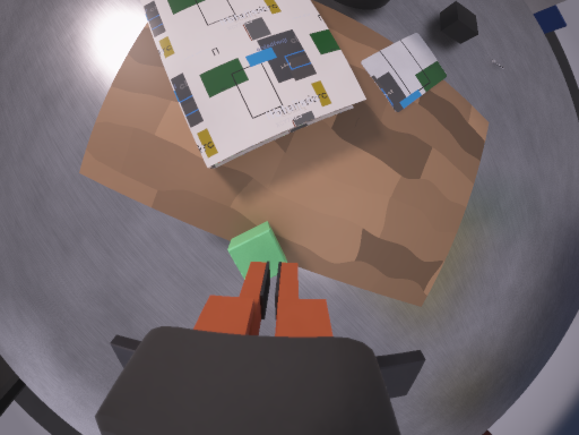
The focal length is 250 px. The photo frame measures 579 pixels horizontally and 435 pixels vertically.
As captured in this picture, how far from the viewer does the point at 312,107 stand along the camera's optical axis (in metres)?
0.15

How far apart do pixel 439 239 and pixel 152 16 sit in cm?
31.6

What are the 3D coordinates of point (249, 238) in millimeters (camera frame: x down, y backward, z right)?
(13, -156, -26)

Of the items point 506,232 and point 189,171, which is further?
point 506,232

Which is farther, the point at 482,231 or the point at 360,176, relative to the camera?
the point at 482,231

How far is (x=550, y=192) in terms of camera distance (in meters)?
0.24

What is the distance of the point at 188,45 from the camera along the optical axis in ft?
0.43

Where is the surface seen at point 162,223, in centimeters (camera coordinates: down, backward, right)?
(0.5, -17.4, -9.9)

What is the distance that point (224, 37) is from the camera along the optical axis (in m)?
0.13

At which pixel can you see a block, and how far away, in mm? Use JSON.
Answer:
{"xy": [257, 249], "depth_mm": 155}

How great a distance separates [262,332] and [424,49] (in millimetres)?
308

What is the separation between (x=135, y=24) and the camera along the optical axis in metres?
0.14

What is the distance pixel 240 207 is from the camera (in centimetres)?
18.0

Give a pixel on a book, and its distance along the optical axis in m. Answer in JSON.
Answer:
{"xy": [249, 70], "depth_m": 0.140}

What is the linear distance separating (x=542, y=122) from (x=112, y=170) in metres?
0.55

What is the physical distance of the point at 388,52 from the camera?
0.17 meters

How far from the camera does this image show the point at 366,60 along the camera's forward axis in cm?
17.2

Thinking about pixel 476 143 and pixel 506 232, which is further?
pixel 506 232

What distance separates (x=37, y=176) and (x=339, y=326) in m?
0.33

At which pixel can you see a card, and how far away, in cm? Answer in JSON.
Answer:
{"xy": [404, 70], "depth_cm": 17.7}
